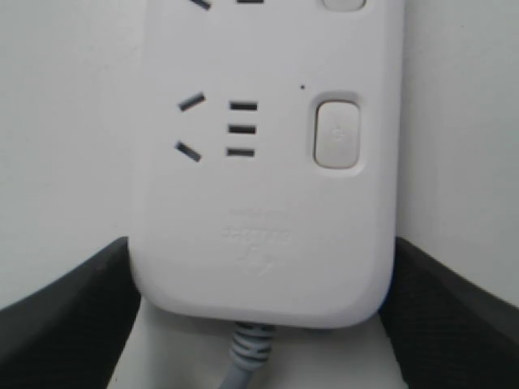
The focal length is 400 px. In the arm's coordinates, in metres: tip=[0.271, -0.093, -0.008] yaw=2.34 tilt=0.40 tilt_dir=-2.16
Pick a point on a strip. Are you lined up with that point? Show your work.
Strip: pixel (259, 203)
Spot straight below the gripper: (263, 282)
Gap right in the image ≈ 0.000 m
Gap up in the image ≈ 0.025 m
Image right, in the arm's axes = (cos(yaw), sin(yaw)) = (cos(2.34), sin(2.34)) = (-0.696, 0.718)
Image up, in the arm's axes = (-sin(yaw), cos(yaw)) = (-0.718, -0.696)
Move = gap right × image right + gap up × image up = 0.000 × (-0.696, 0.718) + 0.025 × (-0.718, -0.696) = (-0.018, -0.017) m
New position = tip + move = (0.271, -0.093) + (-0.018, -0.017) = (0.253, -0.110) m
Length of the move = √((-0.018)² + (-0.017)²) = 0.025 m
Lined up (within 0.02 m)? 0.025 ≥ 0.02, so no
